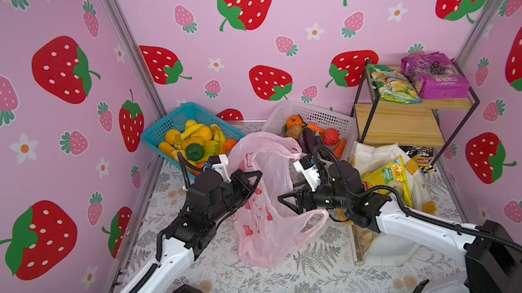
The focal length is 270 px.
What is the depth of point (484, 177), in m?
0.922
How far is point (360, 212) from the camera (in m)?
0.619
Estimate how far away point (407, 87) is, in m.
0.819
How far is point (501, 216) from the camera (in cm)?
82.8
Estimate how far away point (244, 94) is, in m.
1.166
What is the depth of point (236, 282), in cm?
82.0
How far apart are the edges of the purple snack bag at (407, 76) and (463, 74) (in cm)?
15.9
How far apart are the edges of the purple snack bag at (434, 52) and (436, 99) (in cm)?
19.6
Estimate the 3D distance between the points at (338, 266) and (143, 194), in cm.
77.2
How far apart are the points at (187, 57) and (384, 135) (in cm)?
78.4
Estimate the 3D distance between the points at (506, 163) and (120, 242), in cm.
127.0
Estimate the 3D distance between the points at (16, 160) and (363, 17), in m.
1.021
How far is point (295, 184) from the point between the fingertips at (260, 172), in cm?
10.4
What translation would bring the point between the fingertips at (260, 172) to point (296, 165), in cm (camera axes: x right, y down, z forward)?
9.9, -2.3, -5.1
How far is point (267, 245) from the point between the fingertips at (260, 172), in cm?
21.0
